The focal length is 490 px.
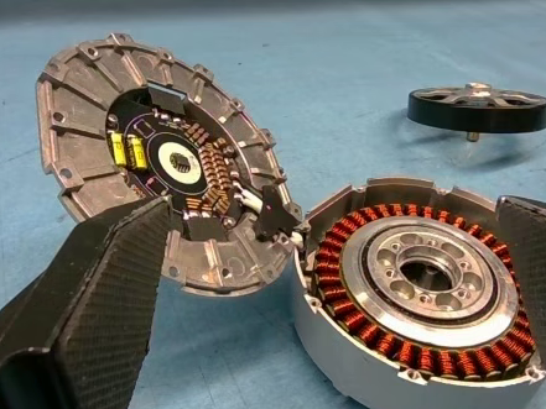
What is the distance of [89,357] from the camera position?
70mm

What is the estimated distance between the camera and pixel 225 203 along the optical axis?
16.6 centimetres

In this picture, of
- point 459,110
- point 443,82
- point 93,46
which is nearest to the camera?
point 93,46

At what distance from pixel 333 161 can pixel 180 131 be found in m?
0.138

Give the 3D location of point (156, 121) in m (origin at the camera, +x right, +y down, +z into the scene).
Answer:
(-0.039, -0.028, 0.164)

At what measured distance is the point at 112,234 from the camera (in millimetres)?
81

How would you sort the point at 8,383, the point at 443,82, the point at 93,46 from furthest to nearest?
1. the point at 443,82
2. the point at 93,46
3. the point at 8,383

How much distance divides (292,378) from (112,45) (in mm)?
127

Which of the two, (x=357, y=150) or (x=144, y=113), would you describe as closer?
(x=144, y=113)

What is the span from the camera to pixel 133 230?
8.5 cm

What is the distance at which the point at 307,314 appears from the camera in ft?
0.526

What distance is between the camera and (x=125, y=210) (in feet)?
0.297

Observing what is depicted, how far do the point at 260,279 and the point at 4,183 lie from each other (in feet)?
0.542

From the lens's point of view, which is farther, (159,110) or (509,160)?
(509,160)

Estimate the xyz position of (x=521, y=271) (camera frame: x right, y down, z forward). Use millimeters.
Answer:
(50, 14, 97)

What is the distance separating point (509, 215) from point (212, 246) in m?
0.083

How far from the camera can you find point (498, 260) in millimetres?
177

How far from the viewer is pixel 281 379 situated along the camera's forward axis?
169mm

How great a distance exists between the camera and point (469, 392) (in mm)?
136

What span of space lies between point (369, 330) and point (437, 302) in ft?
0.091

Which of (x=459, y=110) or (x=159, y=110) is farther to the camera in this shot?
(x=459, y=110)

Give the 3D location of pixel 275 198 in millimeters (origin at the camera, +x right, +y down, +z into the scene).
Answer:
(1, -2, 176)

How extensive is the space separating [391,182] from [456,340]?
75 mm
